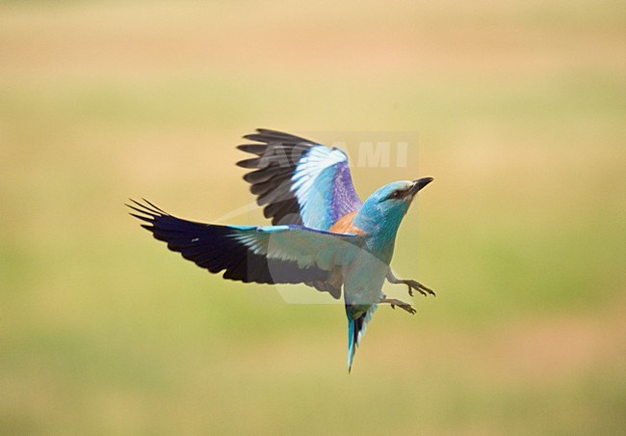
<question>What distance separates the european roller from the camera, in m? Return JSON.</question>
<answer>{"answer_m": 1.45}</answer>
